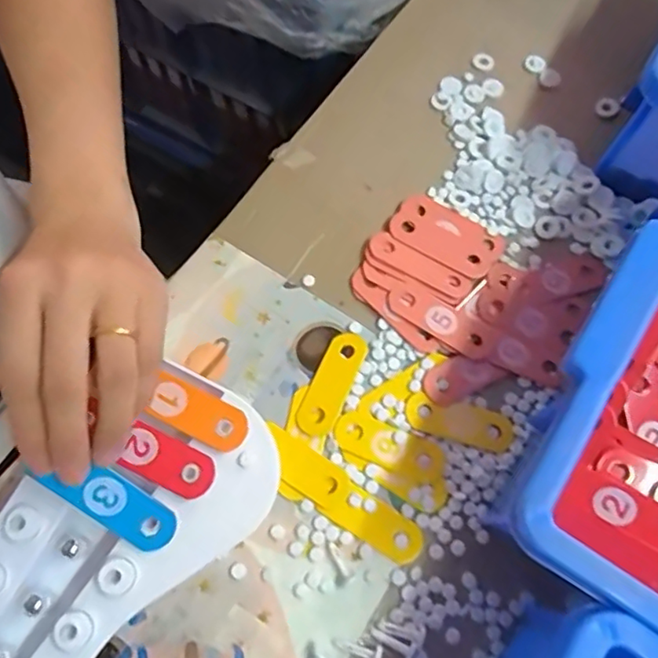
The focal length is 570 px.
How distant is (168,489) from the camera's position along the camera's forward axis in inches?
10.97

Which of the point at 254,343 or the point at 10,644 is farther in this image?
the point at 254,343

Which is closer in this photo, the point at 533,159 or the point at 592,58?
the point at 533,159

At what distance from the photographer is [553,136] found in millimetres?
399

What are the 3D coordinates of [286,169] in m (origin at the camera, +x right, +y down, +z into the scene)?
(-0.028, -0.108, 0.387)

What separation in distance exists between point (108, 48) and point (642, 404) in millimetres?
363

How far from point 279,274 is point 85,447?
162mm

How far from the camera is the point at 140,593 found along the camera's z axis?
0.269 metres

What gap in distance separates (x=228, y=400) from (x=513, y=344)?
6.90 inches

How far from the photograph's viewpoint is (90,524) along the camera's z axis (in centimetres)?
29.8

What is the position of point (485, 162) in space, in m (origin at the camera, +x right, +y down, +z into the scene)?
(0.107, -0.114, 0.393)

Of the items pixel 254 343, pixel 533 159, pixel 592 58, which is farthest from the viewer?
pixel 592 58

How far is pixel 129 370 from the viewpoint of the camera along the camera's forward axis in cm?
24.3

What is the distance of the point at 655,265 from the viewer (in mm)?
270

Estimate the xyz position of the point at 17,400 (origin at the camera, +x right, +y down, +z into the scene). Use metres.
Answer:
(-0.128, 0.029, 0.235)

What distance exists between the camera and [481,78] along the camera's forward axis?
1.386 ft

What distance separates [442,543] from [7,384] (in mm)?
229

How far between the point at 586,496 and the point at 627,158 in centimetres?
21.3

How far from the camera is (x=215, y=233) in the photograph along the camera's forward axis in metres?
0.367

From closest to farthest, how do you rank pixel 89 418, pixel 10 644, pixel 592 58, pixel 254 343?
1. pixel 89 418
2. pixel 10 644
3. pixel 254 343
4. pixel 592 58

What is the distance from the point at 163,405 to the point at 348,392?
0.104 m

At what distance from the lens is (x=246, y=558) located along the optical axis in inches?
11.96
